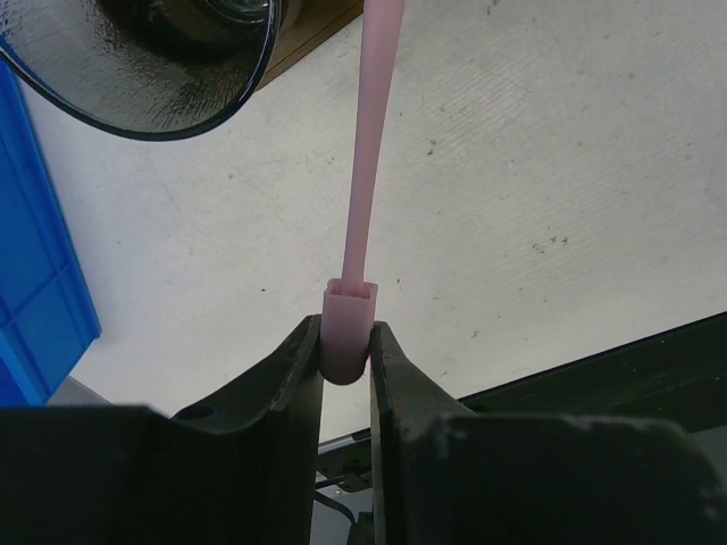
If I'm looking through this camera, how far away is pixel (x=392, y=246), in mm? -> About 307 millimeters.
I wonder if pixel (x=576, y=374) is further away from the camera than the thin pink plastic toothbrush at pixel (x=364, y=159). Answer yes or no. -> Yes.
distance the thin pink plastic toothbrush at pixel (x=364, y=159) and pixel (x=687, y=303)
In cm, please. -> About 30.4 centimeters.
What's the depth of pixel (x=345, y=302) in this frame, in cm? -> About 11.8 centimeters.
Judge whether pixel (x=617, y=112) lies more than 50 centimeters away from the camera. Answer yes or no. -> No.
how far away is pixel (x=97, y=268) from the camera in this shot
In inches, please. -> About 13.6 inches.
